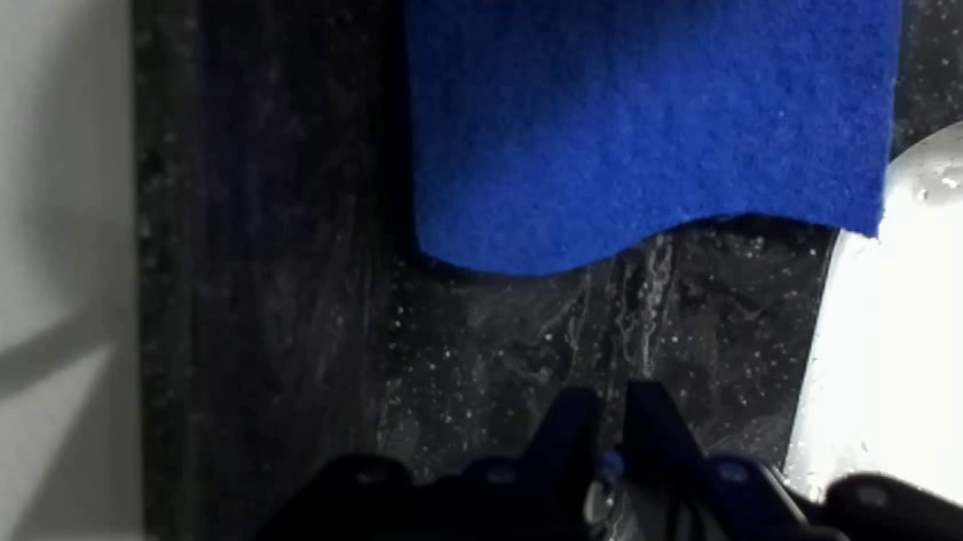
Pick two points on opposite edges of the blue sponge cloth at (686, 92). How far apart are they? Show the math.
Real size ≈ 11.0 cm
Endpoints: (411, 126), (894, 67)
Size in the image = √((894 - 411)² + (126 - 67)²) = 487 px
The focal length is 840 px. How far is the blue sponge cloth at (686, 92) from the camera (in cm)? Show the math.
Depth = focal length × real size / size in the image = 840 × 11.0 / 487 = 19.0 cm
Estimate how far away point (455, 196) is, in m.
0.213
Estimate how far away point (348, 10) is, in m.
0.191
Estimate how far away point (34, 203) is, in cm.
12.9
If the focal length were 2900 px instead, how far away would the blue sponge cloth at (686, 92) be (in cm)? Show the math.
Depth = focal length × real size / size in the image = 2900 × 11.0 / 487 = 65.5 cm
